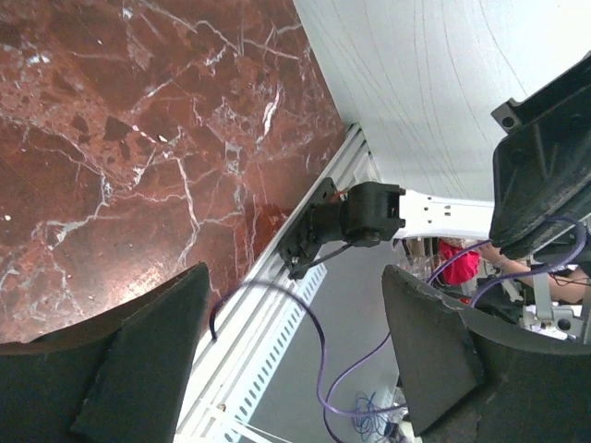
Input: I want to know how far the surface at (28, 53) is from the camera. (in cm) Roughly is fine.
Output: 29
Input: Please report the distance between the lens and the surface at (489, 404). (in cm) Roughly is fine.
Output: 7
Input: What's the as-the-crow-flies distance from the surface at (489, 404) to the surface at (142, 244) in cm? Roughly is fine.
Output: 34
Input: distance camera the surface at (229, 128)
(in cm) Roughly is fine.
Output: 47
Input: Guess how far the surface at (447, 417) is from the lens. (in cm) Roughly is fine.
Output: 8
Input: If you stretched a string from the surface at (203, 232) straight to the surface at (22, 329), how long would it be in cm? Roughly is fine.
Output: 19
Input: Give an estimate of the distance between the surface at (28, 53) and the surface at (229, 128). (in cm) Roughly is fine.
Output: 22
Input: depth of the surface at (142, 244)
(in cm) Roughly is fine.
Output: 35
